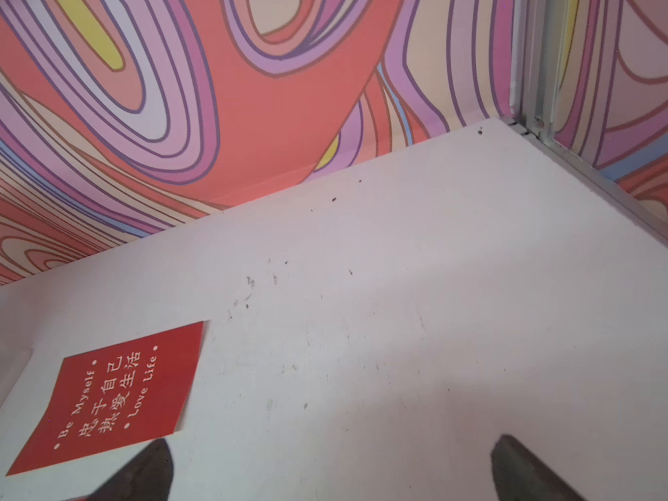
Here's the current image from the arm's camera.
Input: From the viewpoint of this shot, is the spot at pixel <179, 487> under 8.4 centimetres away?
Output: No
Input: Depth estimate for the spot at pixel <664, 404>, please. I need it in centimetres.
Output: 15.5 centimetres
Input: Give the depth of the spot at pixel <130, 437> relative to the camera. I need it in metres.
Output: 0.234 metres
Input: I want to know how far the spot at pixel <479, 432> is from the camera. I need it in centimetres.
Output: 17.0 centimetres
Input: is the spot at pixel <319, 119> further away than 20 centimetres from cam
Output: Yes
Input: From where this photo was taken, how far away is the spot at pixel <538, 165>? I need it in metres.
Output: 0.317 metres
